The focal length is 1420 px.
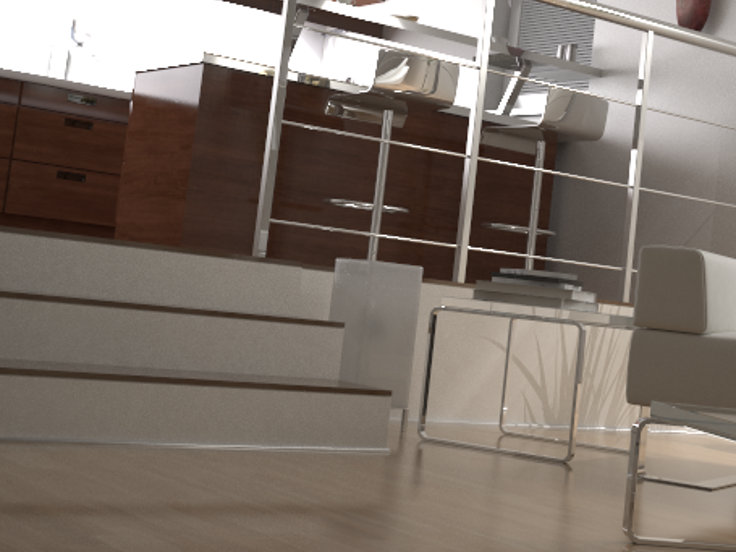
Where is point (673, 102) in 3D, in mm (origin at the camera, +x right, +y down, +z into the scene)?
(1326, -748, 6038)

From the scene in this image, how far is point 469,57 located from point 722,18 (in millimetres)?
1141

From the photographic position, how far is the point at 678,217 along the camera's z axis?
596 cm

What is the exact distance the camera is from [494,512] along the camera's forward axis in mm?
2744

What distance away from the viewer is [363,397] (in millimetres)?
3552

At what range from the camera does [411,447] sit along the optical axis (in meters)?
3.76

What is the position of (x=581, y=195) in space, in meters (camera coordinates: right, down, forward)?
(0.98, -0.37, 6.48)

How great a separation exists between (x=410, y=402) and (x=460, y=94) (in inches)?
122

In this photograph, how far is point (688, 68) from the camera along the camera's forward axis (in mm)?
5982

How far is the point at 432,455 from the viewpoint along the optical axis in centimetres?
361

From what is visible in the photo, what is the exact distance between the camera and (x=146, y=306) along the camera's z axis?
349 cm

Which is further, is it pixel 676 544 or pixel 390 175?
pixel 390 175

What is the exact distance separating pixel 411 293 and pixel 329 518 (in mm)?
1727

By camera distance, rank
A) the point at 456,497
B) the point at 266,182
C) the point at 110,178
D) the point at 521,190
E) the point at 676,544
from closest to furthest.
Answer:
the point at 676,544, the point at 456,497, the point at 266,182, the point at 521,190, the point at 110,178

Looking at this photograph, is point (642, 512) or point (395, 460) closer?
point (642, 512)

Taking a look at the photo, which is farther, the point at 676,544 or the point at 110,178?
the point at 110,178

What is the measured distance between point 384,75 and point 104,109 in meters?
2.28

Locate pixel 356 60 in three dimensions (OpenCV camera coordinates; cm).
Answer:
(-7, -125, 819)

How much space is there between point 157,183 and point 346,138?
0.80m

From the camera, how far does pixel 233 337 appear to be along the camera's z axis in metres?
3.63

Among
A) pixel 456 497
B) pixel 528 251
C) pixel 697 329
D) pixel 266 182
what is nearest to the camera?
pixel 456 497

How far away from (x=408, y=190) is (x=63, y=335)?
288 centimetres

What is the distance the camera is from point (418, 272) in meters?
4.16
